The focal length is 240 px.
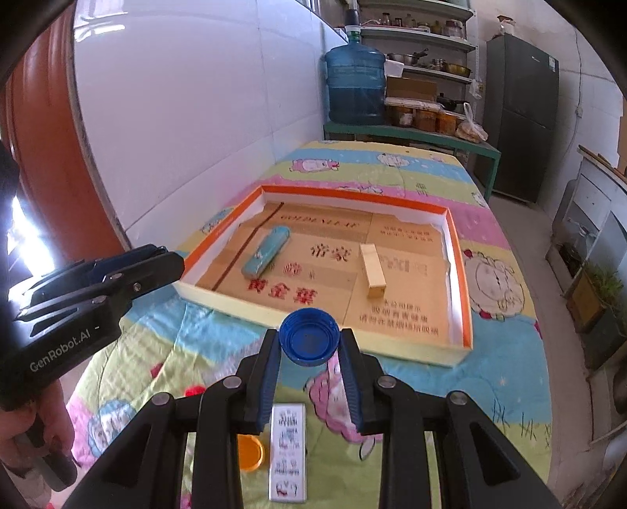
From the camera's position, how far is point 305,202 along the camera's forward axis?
0.382 metres

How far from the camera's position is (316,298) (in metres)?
0.238

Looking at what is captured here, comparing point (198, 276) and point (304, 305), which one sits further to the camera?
point (198, 276)

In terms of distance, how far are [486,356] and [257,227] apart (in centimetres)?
32.2

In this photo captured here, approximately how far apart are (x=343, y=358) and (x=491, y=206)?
6.377 feet

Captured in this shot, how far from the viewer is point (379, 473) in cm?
11.0

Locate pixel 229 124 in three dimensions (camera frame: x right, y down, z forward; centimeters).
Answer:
(-16.0, -25.4, 39.7)

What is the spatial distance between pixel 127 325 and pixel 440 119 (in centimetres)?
122.9

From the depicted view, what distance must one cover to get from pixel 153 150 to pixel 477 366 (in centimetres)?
45.1

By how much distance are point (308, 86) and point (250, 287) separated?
0.807 m

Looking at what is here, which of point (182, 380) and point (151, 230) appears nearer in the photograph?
point (182, 380)

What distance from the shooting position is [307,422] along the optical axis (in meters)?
0.147

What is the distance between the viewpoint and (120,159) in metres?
0.208

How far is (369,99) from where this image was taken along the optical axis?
0.887 m

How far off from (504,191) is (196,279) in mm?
2268

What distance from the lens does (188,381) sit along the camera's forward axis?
0.172 metres

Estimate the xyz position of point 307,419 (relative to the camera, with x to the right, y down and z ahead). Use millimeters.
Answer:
(-4, 122, 150)

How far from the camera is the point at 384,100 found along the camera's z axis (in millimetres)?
892

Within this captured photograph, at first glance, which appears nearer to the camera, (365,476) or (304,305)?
(365,476)

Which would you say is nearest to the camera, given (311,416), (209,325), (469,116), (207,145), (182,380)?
(311,416)

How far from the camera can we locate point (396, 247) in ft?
0.947

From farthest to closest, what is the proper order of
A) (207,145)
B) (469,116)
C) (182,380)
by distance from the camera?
(469,116)
(207,145)
(182,380)

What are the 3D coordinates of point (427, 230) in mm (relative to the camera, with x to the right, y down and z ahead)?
(161, -36, 313)
